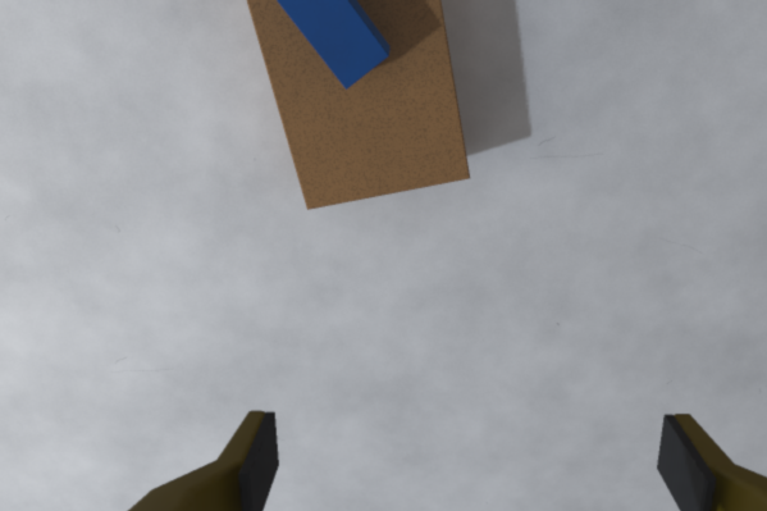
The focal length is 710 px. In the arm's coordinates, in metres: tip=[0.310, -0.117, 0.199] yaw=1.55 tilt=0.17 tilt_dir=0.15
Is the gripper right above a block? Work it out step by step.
Block: pixel (339, 36)
Where the gripper would land: (432, 152)
Gap right in the image ≈ -0.041 m
Gap up in the image ≈ 0.058 m
Image right, in the arm's axes = (cos(yaw), sin(yaw)) = (cos(1.55), sin(1.55)) = (0.021, 1.000)
Image up, in the arm's axes = (-sin(yaw), cos(yaw)) = (-1.000, 0.021)
Move = gap right * image right + gap up * image up = -0.041 * (0.021, 1.000) + 0.058 * (-1.000, 0.021) = (-0.059, -0.040) m
Target = tip + move = (0.310, -0.117) + (-0.059, -0.040) = (0.251, -0.157) m
Distance to move = sqrt((-0.059)^2 + (-0.040)^2) = 0.071 m
Lined up (within 0.02 m)? 0.071 >= 0.02, so no
